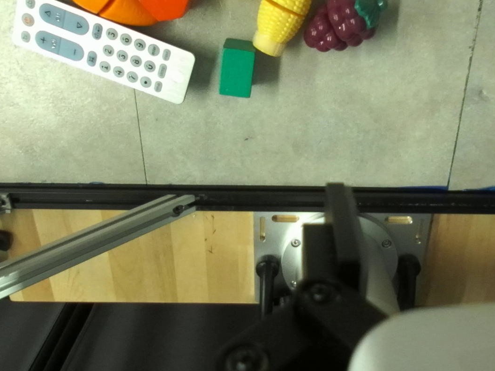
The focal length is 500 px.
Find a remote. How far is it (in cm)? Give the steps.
Position in the image: (65, 33)
Edges: (16, 14), (189, 80)
Apparent size = √((189 - 16)² + (80 - 14)²) = 185 px
Physical size ≈ 14.9 cm
Depth = focal length × physical size / apparent size = 500 × 14.9 / 185 = 40.3 cm
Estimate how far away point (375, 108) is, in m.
0.471
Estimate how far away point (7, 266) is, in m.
0.382
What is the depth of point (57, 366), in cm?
100.8
